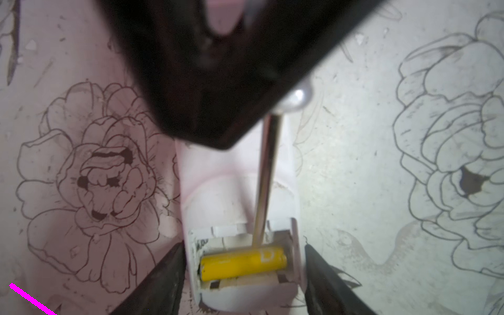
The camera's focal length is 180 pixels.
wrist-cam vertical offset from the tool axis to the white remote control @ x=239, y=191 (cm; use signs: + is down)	-4
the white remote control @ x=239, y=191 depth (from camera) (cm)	8
